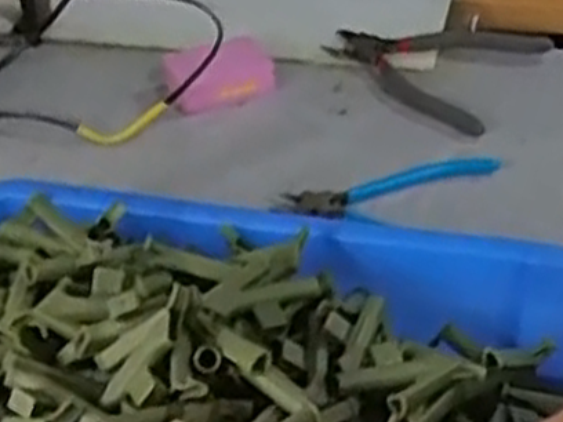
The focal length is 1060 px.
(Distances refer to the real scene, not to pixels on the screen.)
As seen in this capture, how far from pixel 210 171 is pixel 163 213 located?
7.33 inches

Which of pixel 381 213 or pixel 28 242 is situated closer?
pixel 28 242

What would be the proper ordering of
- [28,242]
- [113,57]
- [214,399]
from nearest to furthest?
[214,399], [28,242], [113,57]

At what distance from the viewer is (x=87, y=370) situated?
0.465 m

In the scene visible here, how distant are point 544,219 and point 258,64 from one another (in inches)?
10.17

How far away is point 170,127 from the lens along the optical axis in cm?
80.7

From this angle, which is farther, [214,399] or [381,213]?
[381,213]

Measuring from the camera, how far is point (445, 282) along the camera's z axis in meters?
0.539

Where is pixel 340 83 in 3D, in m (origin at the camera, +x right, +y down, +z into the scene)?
(0.048, -0.103, 0.858)

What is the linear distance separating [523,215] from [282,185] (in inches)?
6.85

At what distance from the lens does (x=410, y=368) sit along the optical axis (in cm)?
46.3

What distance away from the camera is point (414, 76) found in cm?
84.7

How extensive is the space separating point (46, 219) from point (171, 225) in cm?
7.0

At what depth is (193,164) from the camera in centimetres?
76.8

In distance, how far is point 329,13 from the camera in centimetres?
100.0

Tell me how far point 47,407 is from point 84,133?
1.255 ft

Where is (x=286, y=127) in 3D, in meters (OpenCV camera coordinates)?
(0.005, -0.064, 0.820)

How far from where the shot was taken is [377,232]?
54.4cm

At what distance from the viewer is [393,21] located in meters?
0.982

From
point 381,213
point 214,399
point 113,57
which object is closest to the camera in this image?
point 214,399

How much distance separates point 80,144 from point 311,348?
340 mm

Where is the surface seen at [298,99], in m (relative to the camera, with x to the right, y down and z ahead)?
(0.015, -0.088, 0.844)

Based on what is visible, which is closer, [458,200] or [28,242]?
[28,242]
